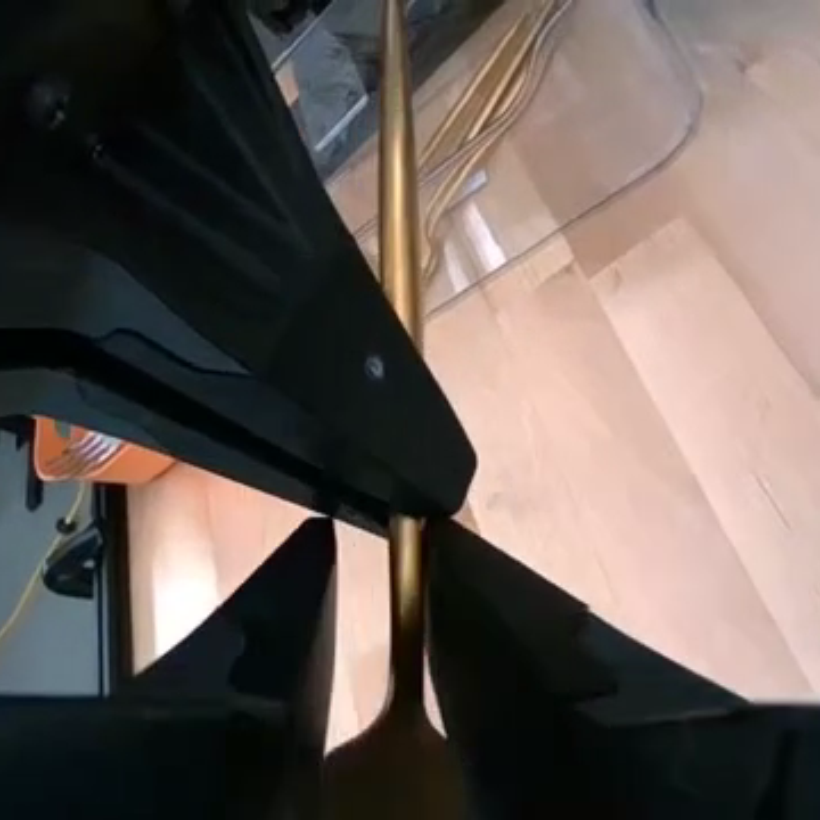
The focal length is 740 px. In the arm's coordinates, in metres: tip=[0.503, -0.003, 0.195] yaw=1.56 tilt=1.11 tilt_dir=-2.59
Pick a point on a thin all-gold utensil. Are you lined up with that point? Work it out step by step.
Thin all-gold utensil: pixel (395, 228)
Going straight down, the gripper lands at: (812, 693)
Gap right in the picture ≈ 0.016 m (measured parallel to the ground, though from here the point appears left of the landing spot)
Gap up in the picture ≈ 0.045 m
Picture right, in the arm's axes = (cos(yaw), sin(yaw)) = (cos(1.56), sin(1.56)) = (0.011, 1.000)
Picture up, in the arm's axes = (-sin(yaw), cos(yaw)) = (-1.000, 0.011)
Move = gap right * picture right + gap up * picture up = 0.016 * (0.011, 1.000) + 0.045 * (-1.000, 0.011) = (-0.045, 0.016) m
Goal = tip + move = (0.503, -0.003) + (-0.045, 0.016) = (0.458, 0.013) m
Distance to move = sqrt((-0.045)^2 + 0.016^2) = 0.048 m
Lined up (within 0.02 m)? 0.048 >= 0.02, so no
